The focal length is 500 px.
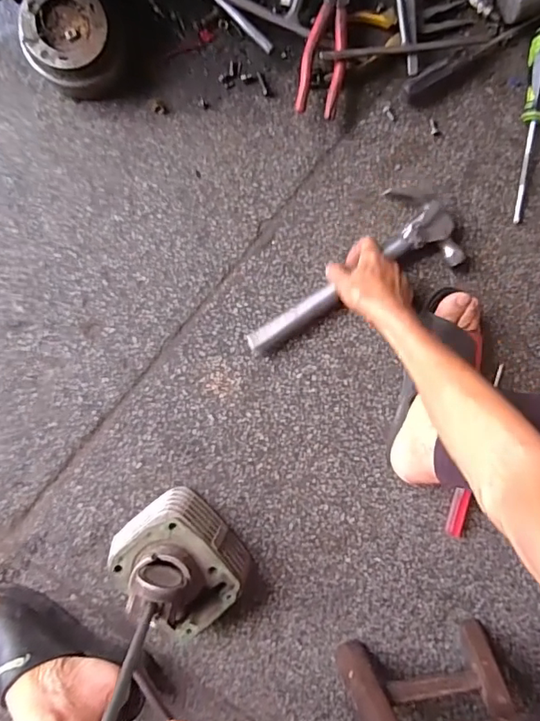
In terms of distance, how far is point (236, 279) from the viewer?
60.8cm

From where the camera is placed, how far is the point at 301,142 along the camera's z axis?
1.919 ft

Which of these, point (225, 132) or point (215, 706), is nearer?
point (225, 132)

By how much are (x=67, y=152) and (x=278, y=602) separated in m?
0.606

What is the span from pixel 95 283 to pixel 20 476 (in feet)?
0.822

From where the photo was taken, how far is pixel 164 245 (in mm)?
602

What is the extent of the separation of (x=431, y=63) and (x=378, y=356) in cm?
36.3

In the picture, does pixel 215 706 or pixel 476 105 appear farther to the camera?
pixel 215 706

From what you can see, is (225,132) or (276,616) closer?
(225,132)

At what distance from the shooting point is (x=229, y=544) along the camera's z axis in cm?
62.3

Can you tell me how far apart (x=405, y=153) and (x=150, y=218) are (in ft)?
1.055

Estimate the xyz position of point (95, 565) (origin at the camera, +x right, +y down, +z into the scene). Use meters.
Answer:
(-0.210, 0.249, 0.652)

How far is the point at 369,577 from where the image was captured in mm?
648

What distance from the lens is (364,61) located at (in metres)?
0.560

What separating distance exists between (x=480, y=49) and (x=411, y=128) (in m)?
0.125

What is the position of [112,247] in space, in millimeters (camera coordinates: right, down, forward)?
(-184, -137, 603)

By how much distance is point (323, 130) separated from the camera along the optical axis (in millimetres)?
581

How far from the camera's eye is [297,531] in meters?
0.640

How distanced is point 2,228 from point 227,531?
1.464 feet

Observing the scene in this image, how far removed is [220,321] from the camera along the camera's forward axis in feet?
2.014

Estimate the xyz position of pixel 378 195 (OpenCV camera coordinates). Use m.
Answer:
(0.136, -0.205, 0.594)
